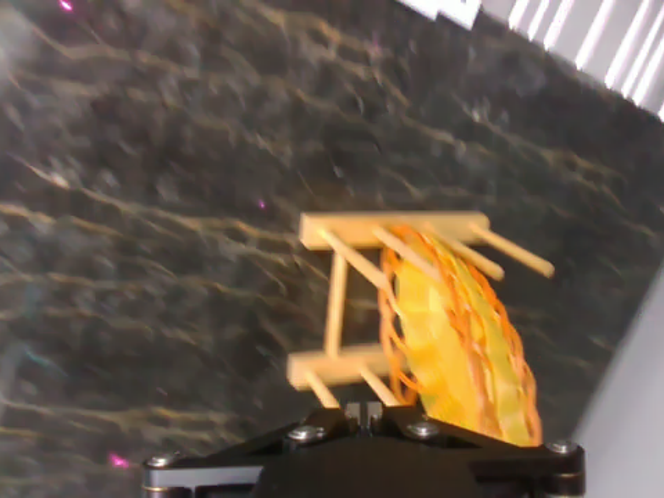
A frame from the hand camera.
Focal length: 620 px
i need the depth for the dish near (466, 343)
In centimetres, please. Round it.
33 centimetres
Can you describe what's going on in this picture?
A small rack with pegs sits on a dark, veined surface, holding a couple of yellow and orange items with wavy edges. Part of a dark gripper shows at the bottom, and a pale ribbed or striped area is visible in the top right corner. The picture is somewhat blurry.
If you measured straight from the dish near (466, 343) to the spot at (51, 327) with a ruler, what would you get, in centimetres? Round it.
26 centimetres
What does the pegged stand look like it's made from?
Light-colored wood
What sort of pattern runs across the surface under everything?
It has a marble-like pattern of pale tan veins on a dark background.
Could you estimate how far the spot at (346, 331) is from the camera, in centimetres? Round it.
50 centimetres
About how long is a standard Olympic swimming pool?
An Olympic swimming pool is 50 meters long.
